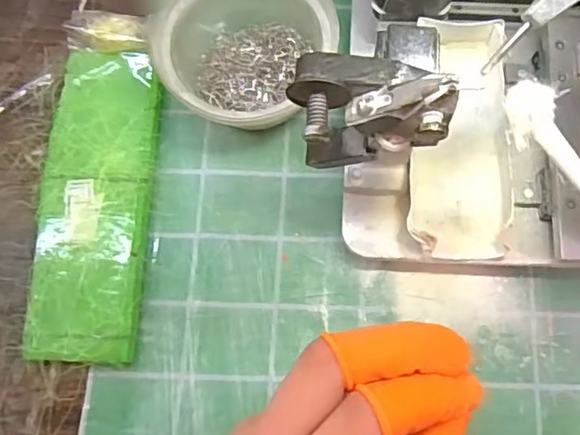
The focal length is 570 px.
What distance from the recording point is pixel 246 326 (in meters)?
0.316

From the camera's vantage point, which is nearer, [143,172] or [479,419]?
[479,419]

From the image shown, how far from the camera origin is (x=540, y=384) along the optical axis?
0.298m

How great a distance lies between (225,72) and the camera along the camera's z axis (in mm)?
334

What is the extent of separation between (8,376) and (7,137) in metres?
0.135

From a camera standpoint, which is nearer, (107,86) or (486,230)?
(486,230)

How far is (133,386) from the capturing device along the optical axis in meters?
0.312

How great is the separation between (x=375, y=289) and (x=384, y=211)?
44 millimetres

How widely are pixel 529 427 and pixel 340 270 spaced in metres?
0.129

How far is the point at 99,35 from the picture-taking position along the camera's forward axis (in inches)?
13.52

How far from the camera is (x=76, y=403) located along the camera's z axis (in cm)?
31.2

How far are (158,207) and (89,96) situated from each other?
0.077 meters

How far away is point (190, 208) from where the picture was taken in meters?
0.334

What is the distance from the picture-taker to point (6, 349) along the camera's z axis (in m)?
0.322

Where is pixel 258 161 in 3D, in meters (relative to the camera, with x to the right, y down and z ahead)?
(-0.017, -0.033, 0.338)

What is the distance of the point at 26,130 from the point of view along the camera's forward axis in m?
0.348

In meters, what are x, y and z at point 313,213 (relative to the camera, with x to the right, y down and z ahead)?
(0.015, -0.002, 0.329)

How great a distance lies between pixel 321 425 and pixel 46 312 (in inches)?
7.23

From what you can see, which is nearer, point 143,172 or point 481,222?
point 481,222

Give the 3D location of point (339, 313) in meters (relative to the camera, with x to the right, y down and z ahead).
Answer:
(0.028, 0.052, 0.315)

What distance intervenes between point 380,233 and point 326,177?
0.050 m
